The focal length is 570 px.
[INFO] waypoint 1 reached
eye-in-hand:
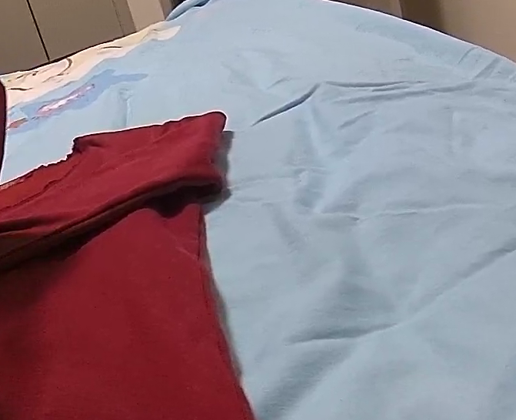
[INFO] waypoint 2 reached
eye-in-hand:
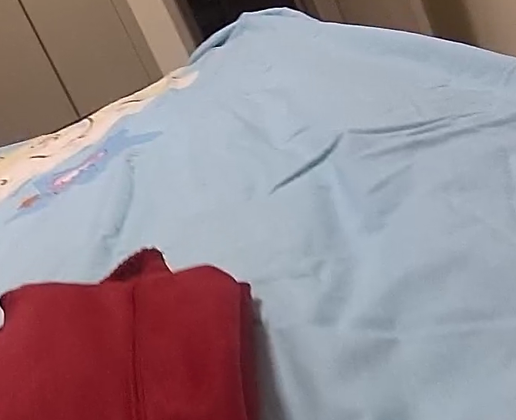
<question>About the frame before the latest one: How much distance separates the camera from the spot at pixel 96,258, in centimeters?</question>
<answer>36.4 cm.</answer>
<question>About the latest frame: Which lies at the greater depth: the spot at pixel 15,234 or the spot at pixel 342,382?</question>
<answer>The spot at pixel 15,234.</answer>
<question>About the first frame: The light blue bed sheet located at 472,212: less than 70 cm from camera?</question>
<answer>Yes.</answer>
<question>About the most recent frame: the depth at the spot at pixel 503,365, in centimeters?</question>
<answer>20.2 cm.</answer>
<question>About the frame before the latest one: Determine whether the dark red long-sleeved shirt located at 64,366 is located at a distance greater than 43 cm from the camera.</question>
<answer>No.</answer>
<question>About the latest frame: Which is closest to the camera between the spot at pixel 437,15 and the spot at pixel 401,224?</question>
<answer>The spot at pixel 401,224.</answer>
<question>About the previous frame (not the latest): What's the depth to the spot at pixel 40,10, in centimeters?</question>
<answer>279.2 cm.</answer>
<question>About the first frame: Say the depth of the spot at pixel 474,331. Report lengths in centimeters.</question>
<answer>24.0 cm.</answer>
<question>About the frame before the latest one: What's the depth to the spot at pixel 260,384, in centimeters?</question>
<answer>24.1 cm.</answer>
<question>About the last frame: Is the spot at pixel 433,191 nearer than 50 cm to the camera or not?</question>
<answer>Yes.</answer>
